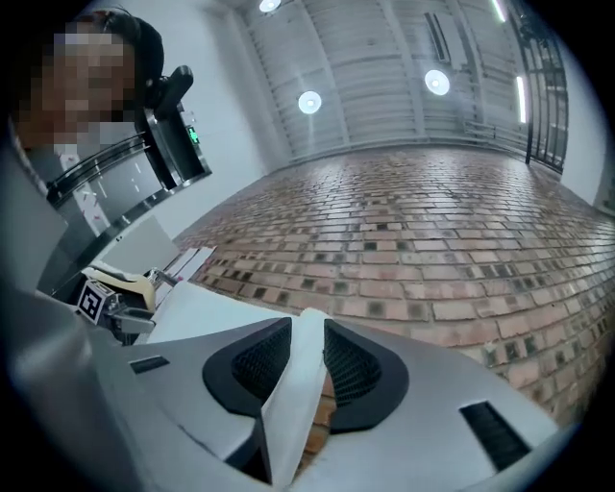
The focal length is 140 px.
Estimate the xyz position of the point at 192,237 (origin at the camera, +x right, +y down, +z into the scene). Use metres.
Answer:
(-1.181, -0.076, 1.255)

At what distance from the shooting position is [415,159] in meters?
1.287

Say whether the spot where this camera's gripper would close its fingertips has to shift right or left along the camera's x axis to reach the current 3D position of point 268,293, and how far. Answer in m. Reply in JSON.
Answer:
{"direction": "left", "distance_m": 0.124}

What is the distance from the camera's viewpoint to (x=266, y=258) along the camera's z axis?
24.24 inches

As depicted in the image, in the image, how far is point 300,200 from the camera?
106.4 cm

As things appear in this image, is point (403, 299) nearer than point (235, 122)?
Yes

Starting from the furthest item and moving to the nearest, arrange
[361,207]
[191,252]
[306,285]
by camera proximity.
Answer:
[191,252]
[361,207]
[306,285]

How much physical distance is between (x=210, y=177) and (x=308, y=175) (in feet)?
5.822

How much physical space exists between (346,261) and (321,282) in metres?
0.111

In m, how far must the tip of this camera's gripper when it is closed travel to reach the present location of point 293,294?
0.342

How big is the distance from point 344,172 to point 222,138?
257.9 centimetres

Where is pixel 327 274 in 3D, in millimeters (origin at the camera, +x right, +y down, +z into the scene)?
(62, 93, 455)

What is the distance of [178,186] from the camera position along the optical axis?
161.4cm

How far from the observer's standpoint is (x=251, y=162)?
2.949m

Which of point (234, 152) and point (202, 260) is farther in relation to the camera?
point (234, 152)

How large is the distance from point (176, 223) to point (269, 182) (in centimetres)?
157.8

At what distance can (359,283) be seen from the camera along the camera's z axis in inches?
15.45

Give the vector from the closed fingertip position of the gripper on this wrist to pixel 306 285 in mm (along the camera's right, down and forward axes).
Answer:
(1, 75, 338)

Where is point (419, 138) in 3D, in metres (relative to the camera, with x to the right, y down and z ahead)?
(2.631, -2.515, 2.444)

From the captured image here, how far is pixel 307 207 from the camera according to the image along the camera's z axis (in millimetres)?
923

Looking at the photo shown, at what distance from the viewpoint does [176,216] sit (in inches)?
65.10

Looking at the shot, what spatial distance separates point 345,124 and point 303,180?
2.760 m

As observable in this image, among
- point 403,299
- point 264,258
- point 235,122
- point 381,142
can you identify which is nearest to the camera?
point 403,299

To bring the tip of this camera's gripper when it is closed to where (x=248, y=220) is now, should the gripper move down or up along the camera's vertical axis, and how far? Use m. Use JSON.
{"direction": "up", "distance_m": 0.245}

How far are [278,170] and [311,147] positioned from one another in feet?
3.853

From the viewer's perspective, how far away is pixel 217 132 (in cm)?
209.9
